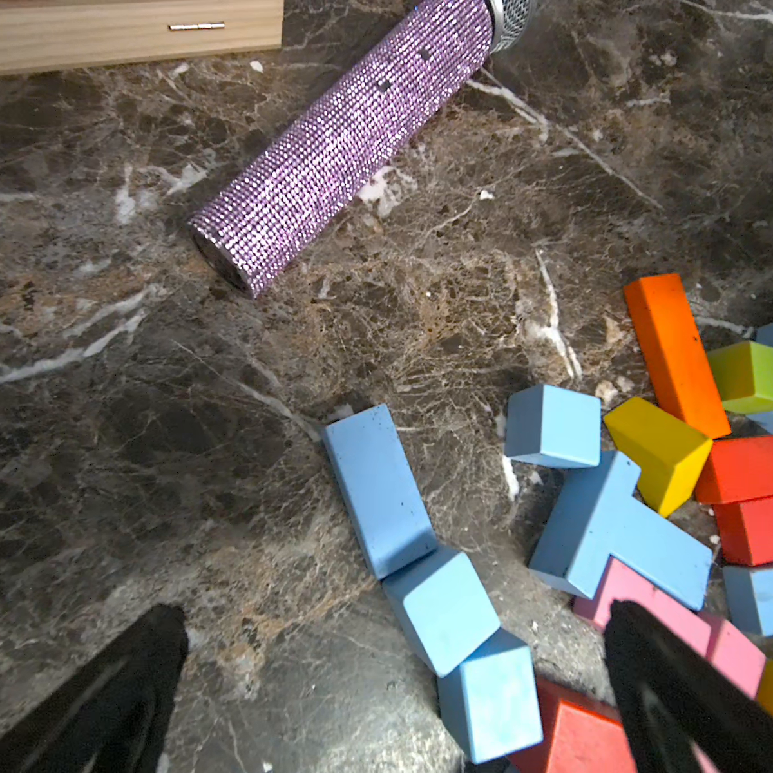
(1) If I stand where the camera is, which way do I move my hand to go from the blue block at pixel (379, 489) to the blue cube at pixel (551, 417), left or right?
Solution: Right
(2) To put a marker next to the red block at pixel (770, 529) on the side nearest the blue cube at pixel (551, 417), should it go on the right or left of the red block at pixel (770, 529) in the photo?
Solution: Left
(3) For the red block at pixel (770, 529) to have a larger x coordinate than the blue block at pixel (379, 489), which way must the x-axis increase across the image: right or left?
Solution: Right
